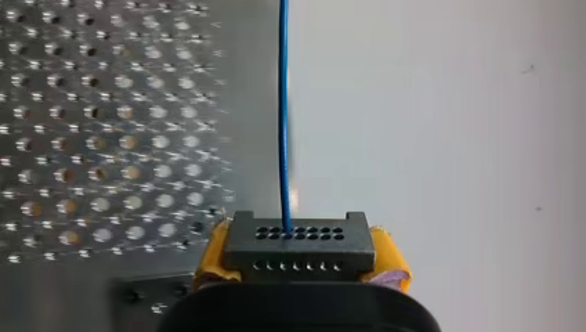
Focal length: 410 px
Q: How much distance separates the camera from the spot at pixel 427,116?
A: Somewhere near 337 millimetres.
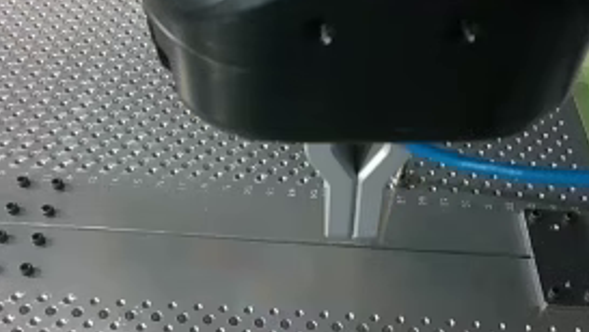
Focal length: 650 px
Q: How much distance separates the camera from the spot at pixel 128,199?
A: Somewhere near 578 millimetres.
